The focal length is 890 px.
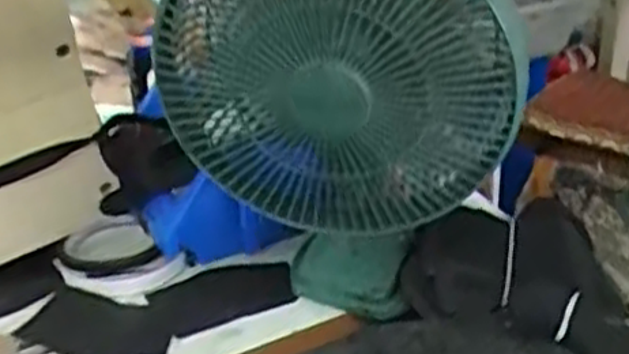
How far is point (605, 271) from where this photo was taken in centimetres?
64.9

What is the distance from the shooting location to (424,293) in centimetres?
66.1

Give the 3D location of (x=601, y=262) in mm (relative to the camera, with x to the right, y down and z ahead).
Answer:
(210, 62, 650)

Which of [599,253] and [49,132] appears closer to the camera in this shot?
[599,253]

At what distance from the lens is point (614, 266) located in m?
0.65

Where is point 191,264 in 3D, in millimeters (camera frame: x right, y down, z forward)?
(-101, 72, 740)

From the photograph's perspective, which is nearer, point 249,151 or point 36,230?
point 249,151

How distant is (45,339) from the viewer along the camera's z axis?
26.52 inches

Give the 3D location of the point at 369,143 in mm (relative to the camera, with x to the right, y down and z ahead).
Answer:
(34, -21, 554)

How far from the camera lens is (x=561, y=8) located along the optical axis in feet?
5.85

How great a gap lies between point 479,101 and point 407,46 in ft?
0.22

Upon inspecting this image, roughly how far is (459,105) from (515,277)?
0.534ft

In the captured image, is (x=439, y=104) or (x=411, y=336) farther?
(x=411, y=336)

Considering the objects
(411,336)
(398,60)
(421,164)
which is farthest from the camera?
(411,336)

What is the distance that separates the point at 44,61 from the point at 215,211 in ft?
0.57

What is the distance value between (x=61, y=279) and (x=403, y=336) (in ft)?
0.95

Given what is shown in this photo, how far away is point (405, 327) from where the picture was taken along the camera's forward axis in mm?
641

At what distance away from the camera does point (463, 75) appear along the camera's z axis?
52.2 cm

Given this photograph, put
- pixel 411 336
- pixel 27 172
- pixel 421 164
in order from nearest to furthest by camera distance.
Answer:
1. pixel 421 164
2. pixel 411 336
3. pixel 27 172

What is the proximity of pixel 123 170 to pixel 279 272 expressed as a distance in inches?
6.12

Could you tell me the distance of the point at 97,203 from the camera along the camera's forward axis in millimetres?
750

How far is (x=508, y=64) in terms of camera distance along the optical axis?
0.52 m

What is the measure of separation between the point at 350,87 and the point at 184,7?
11.6 cm
